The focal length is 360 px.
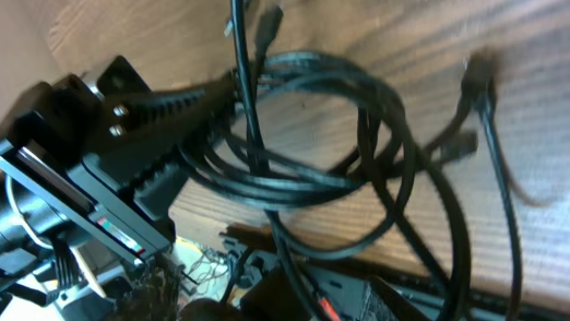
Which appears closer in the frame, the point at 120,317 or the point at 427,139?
the point at 120,317

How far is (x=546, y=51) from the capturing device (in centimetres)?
17.4

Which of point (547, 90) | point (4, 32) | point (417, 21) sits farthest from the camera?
point (4, 32)

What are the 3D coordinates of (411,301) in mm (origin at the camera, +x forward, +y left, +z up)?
(290, -102, -115)

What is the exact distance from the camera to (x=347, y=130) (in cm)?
27.7

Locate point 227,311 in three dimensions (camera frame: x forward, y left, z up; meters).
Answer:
(0.296, 0.048, -0.128)

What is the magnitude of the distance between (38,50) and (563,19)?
0.821 meters

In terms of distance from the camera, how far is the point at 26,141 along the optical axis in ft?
0.486

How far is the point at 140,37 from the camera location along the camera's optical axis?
0.423m

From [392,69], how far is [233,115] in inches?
4.39

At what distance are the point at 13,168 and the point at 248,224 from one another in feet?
1.090

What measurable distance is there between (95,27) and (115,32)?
0.062m

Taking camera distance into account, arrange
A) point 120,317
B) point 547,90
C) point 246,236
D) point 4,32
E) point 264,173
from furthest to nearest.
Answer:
1. point 4,32
2. point 246,236
3. point 547,90
4. point 264,173
5. point 120,317

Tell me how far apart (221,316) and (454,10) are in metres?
0.272

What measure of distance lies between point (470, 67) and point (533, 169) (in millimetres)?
68

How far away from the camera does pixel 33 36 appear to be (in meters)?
0.676

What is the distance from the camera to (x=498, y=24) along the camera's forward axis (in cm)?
18.2

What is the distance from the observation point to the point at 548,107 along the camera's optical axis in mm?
184

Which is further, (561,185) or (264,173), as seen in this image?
(561,185)

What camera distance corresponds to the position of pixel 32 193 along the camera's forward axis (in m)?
0.164

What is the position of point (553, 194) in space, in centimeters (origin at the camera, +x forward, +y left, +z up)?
(20.1, -14.9, -1.9)

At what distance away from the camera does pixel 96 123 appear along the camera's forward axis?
0.170 m

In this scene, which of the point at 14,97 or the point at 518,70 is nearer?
the point at 518,70
